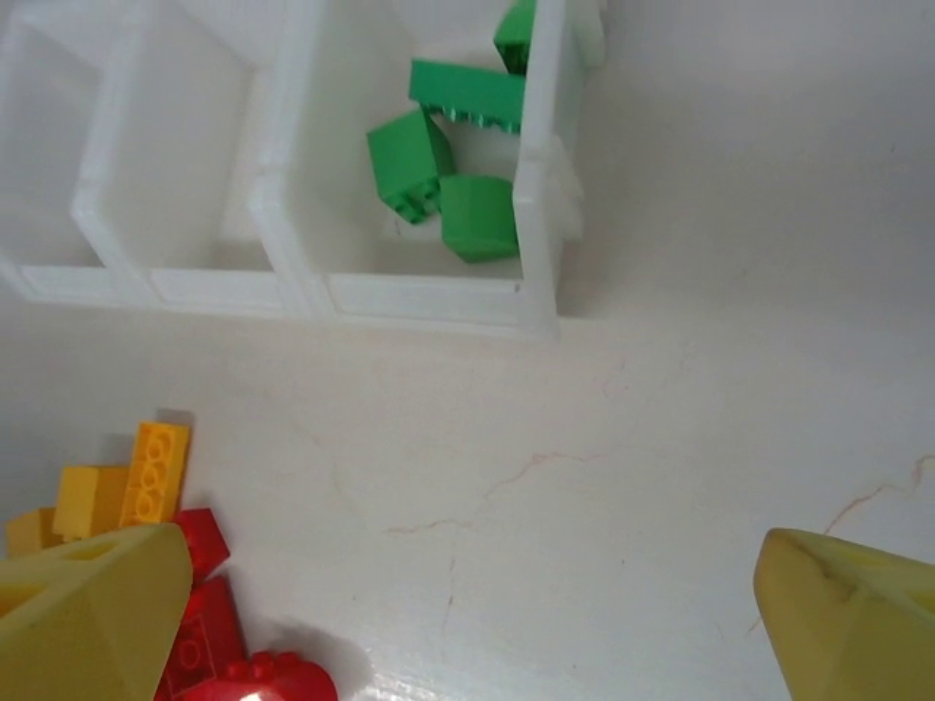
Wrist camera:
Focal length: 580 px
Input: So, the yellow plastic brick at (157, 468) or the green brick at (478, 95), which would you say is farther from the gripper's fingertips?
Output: yellow plastic brick
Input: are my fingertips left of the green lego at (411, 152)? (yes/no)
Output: No
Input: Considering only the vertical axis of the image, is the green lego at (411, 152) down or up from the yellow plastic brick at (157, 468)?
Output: up
